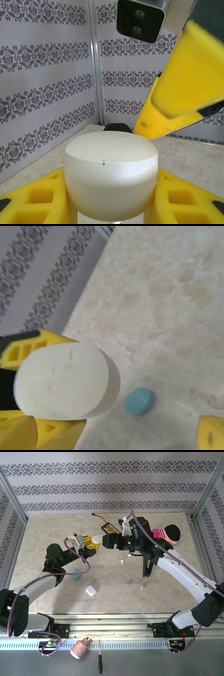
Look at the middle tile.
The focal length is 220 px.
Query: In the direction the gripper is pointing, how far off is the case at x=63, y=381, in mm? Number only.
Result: 25
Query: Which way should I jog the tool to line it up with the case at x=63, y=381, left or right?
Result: left
